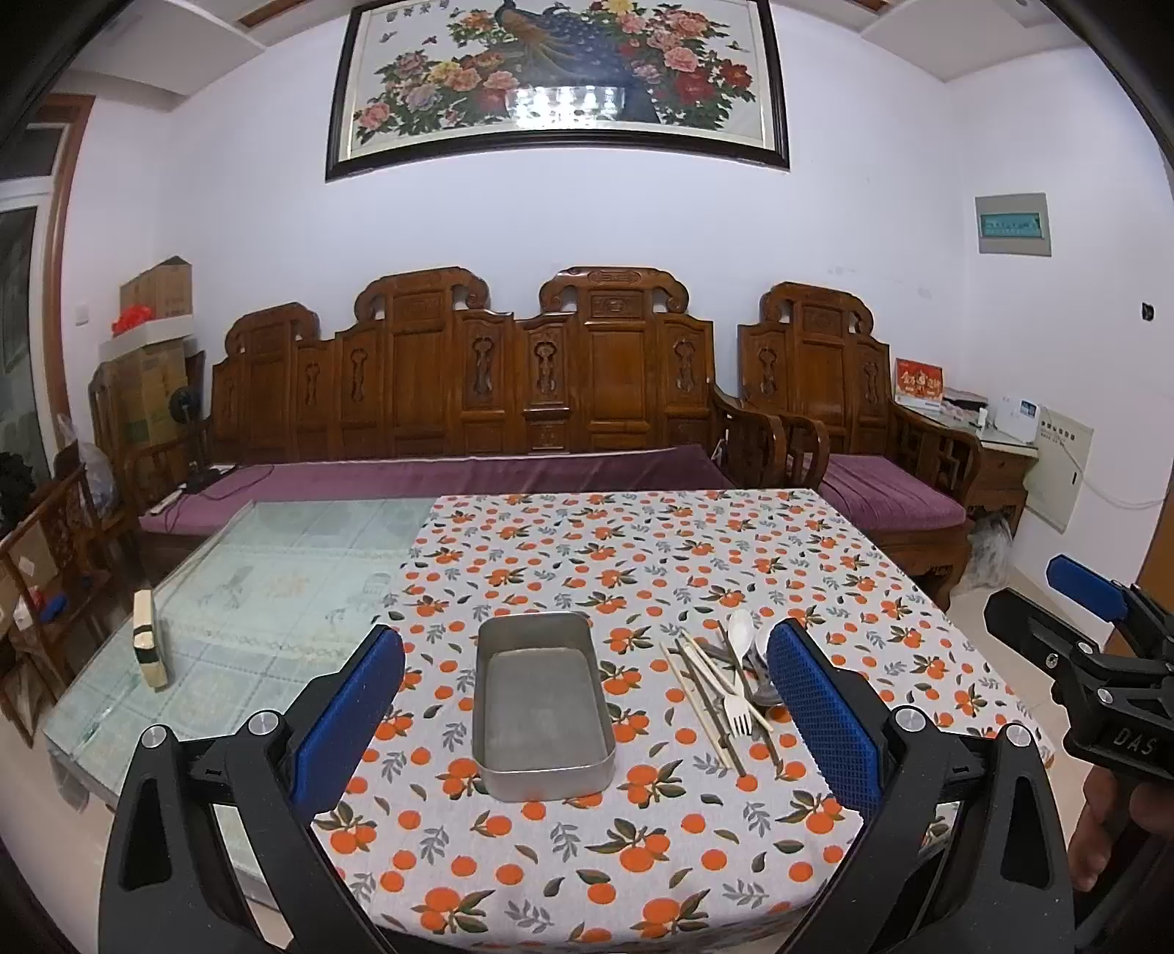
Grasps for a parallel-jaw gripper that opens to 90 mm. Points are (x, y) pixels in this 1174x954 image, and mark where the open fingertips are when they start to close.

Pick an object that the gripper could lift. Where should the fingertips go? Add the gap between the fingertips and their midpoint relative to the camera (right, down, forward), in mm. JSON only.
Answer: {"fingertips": [[536, 768], [550, 812]], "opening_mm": 47, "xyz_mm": [-36, 243, 322]}

